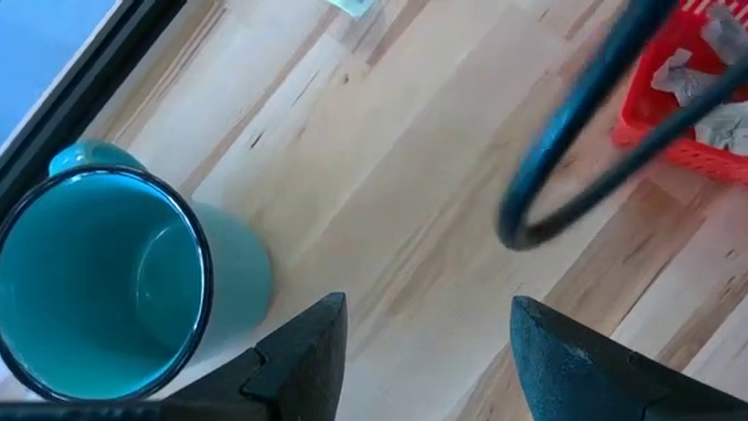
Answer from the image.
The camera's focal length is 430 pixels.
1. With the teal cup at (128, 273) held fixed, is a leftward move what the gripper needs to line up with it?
Yes
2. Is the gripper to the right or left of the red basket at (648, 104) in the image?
left
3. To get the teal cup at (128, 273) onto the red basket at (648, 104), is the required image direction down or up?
up
